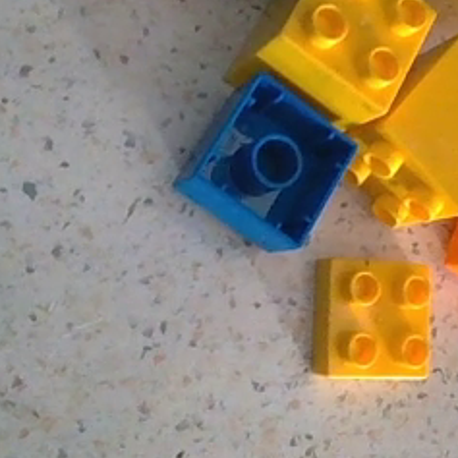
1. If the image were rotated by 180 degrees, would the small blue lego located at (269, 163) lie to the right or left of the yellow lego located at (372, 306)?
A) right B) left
A
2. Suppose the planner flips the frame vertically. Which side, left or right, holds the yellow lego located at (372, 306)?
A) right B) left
A
